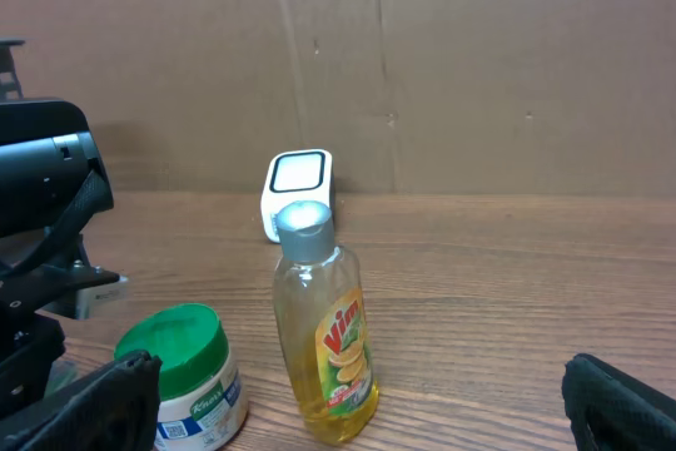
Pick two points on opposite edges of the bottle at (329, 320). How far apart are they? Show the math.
Physical size ≈ 5.1 cm
Edges: (278, 328), (365, 315)
Size in the image = √((365 − 278)² + (328 − 315)²) = 88 px
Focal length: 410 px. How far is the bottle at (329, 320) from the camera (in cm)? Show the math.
Depth = focal length × physical size / size in the image = 410 × 5.1 / 88 = 23.8 cm
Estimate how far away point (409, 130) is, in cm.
59.7
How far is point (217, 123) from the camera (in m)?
0.684
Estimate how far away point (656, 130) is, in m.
0.507
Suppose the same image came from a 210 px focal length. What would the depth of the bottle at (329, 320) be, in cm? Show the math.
Depth = focal length × physical size / size in the image = 210 × 5.1 / 88 = 12.2 cm
